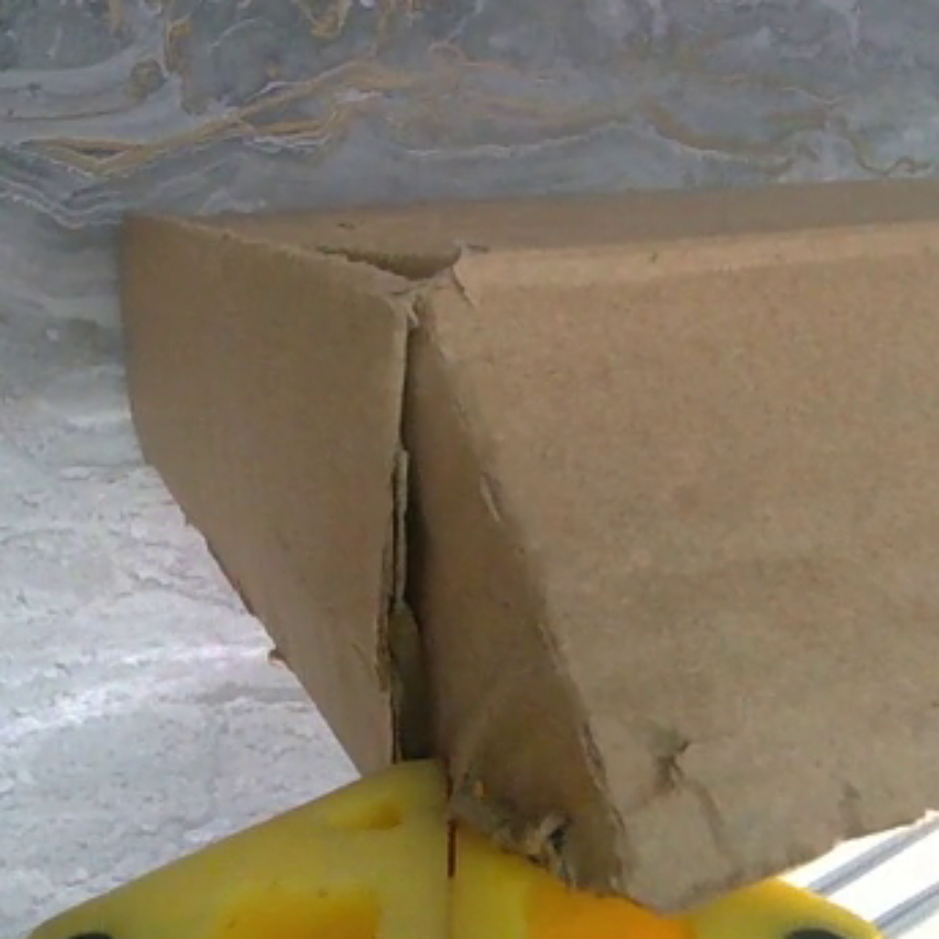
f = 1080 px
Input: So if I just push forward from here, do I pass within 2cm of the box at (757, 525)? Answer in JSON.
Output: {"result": false}
